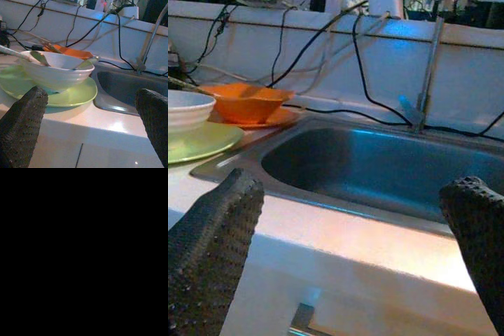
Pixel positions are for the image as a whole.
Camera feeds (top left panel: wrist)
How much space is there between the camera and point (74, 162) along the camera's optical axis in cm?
27.0

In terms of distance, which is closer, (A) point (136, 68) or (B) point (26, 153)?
(B) point (26, 153)

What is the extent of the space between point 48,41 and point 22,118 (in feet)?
2.108

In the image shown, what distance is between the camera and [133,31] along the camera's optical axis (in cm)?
64.7

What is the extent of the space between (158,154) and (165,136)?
14 millimetres

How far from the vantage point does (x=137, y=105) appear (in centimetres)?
10.2

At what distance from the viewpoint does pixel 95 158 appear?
264 millimetres

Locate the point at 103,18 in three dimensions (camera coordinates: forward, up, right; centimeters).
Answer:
(61.1, 28.4, 8.2)

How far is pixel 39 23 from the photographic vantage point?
2.079 ft

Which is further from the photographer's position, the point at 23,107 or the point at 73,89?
the point at 73,89

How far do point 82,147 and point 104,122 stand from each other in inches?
2.33

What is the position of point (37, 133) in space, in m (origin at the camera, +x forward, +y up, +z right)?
(0.083, -0.029, -0.027)

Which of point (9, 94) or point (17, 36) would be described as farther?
point (17, 36)

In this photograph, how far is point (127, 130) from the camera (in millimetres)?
247

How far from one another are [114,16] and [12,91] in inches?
21.20

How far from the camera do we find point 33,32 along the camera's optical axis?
0.649 metres

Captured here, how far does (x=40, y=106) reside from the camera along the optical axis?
9.0 centimetres
